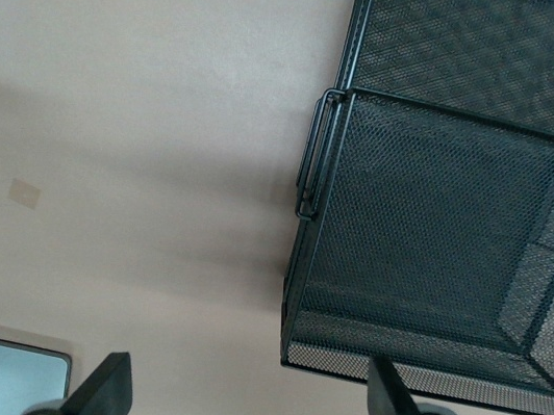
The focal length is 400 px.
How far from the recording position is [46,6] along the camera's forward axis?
1.253 feet

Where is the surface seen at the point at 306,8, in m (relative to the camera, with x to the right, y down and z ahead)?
(0.028, -0.187, 0.381)

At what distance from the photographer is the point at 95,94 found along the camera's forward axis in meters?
0.398

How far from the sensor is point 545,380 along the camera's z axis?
34.5 cm

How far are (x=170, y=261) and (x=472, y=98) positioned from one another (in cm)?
35.2

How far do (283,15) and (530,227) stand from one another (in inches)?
13.13

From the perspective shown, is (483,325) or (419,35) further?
(483,325)

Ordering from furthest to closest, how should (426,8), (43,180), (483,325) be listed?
(483,325)
(43,180)
(426,8)

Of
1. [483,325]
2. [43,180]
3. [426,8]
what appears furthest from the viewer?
[483,325]

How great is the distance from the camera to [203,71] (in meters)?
0.394

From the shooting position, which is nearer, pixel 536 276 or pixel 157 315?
pixel 536 276

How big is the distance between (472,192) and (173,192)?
1.015 ft

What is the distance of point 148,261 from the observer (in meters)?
0.436

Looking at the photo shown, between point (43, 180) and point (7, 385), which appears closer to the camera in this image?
point (43, 180)

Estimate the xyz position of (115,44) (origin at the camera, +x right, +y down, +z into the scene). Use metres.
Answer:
(-0.155, -0.157, 0.389)

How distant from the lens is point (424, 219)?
42.0 centimetres

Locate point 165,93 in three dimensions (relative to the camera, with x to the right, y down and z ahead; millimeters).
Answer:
(-110, -112, 398)

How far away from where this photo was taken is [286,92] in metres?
0.398

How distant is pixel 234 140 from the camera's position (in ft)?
1.338

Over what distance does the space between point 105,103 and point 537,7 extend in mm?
423

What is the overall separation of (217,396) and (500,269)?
35.3 centimetres

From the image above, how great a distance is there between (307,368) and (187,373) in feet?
0.755

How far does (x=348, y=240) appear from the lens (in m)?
0.425
